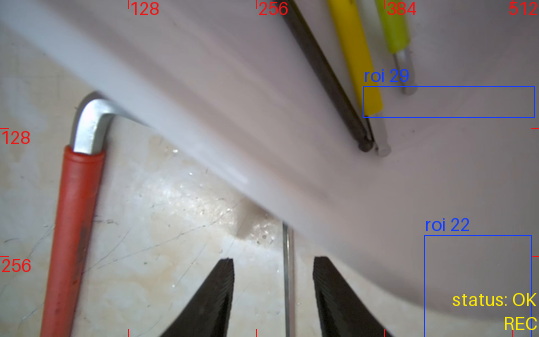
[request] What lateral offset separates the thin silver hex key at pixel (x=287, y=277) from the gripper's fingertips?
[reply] My estimate is 1 cm right.
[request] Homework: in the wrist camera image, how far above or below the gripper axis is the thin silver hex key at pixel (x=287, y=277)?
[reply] Target offset 2 cm down.
